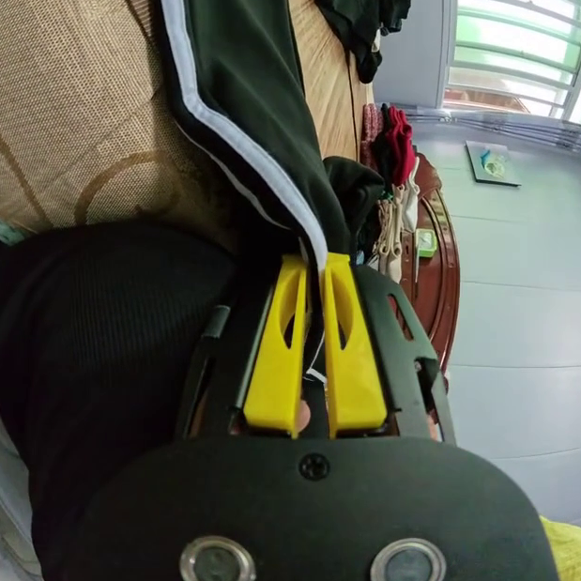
Of point column 454, row 71 and point column 191, row 173, which one is farther from the camera?
(A) point column 454, row 71
(B) point column 191, row 173
A
How far does the camera sit from point column 492, row 344?
(A) 2.90 metres
(B) 4.15 metres
(C) 1.42 metres
(D) 2.03 metres
C
nearer the camera? point column 470, row 251 or point column 465, row 163
(A) point column 465, row 163
(B) point column 470, row 251
B
